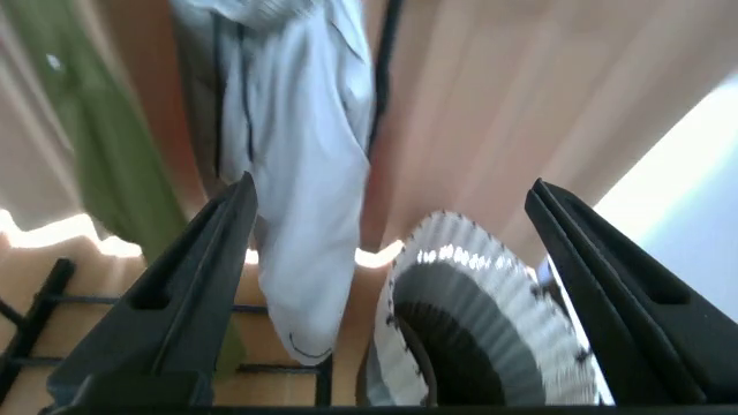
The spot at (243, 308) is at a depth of 1.02 metres.
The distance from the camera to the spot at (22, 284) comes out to 0.94 metres.
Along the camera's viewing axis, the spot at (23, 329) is 0.89 metres out.
